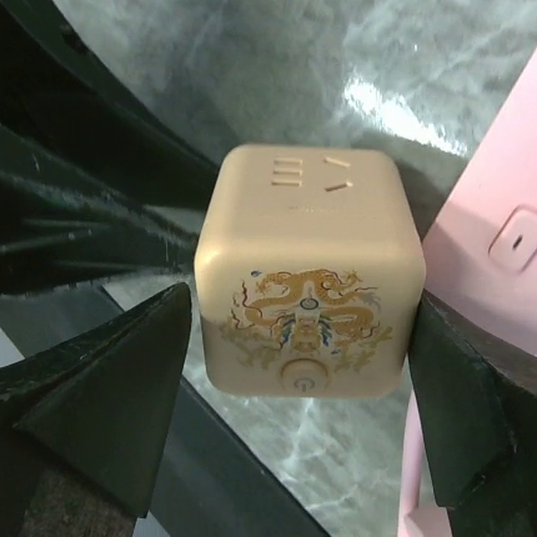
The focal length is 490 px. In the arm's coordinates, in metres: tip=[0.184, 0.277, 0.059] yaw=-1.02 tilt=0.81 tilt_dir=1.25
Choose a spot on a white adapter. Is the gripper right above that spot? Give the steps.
White adapter: at (310, 265)
Going straight down, the gripper lands at: (295, 295)
Gap right in the picture: about 0.021 m
Gap up in the picture: about 0.020 m
Picture right, in the arm's axes = (cos(yaw), sin(yaw)) = (cos(-1.02), sin(-1.02)) = (0.523, -0.852)
Picture up, in the arm's axes = (-sin(yaw), cos(yaw)) = (0.852, 0.523)
Move = gap right * picture right + gap up * picture up = 0.021 * (0.523, -0.852) + 0.020 * (0.852, 0.523) = (0.028, -0.007) m
Goal = tip + move = (0.184, 0.277) + (0.028, -0.007) = (0.212, 0.270) m
Distance to move = sqrt(0.028^2 + (-0.007)^2) = 0.029 m
Lined up (within 0.02 m)? 0.029 >= 0.02, so no
